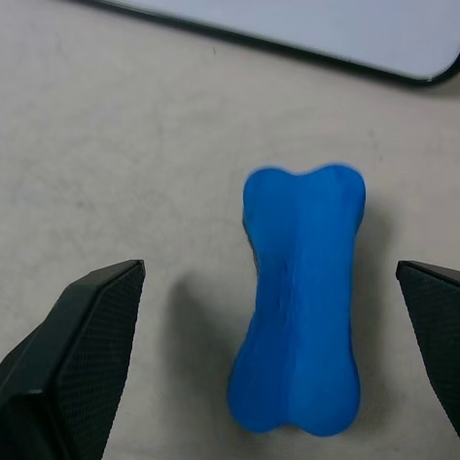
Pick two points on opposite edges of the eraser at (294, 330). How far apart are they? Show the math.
True size: about 6.4 cm
Edges: (292, 425), (300, 173)
Size in the image = sqrt((300 - 292)^2 + (425 - 173)^2) = 252 px
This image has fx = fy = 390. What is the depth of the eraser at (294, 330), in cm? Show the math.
Distance = focal length * true size / size in the image = 390 * 6.4 / 252 = 9.9 cm
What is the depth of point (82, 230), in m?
0.13
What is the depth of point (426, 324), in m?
0.09
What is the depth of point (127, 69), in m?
0.15
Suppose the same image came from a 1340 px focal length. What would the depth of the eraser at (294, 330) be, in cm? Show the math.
Distance = focal length * true size / size in the image = 1340 * 6.4 / 252 = 34.0 cm
